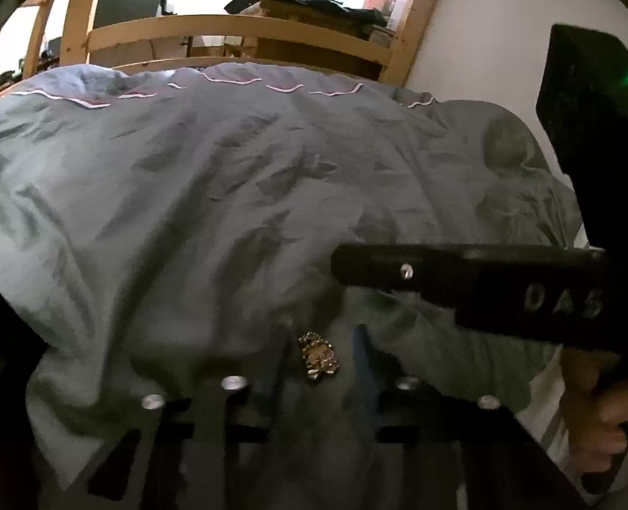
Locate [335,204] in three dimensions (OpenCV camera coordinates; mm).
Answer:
(15, -37, 195)

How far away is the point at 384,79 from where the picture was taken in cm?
82.7

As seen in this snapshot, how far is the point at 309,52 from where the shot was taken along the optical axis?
0.71m

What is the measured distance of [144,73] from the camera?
0.33 metres

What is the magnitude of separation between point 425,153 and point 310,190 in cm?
17.4

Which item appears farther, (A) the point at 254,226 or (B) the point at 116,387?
(A) the point at 254,226

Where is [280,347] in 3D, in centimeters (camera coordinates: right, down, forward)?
(-1.4, 3.8, 10.4)

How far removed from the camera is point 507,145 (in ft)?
1.24

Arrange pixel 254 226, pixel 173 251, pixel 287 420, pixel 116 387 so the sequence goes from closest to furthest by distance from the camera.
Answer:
pixel 116 387 < pixel 287 420 < pixel 173 251 < pixel 254 226

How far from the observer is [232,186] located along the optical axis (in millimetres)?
187

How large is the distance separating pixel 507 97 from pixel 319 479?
883 mm

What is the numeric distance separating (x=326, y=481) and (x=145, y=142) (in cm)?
26.5

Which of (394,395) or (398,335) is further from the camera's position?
(398,335)

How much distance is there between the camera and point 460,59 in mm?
609

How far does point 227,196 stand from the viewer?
0.587ft

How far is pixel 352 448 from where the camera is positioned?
9.2 cm

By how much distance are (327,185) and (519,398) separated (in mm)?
210

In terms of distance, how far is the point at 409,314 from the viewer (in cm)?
14.3

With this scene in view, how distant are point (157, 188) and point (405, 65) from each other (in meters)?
1.03

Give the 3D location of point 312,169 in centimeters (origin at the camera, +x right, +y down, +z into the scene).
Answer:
(-0.1, -7.3, 22.1)

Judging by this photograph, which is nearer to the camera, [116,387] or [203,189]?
[116,387]

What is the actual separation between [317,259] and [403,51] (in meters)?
1.01

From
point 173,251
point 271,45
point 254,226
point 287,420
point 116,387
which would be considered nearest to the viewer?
point 116,387
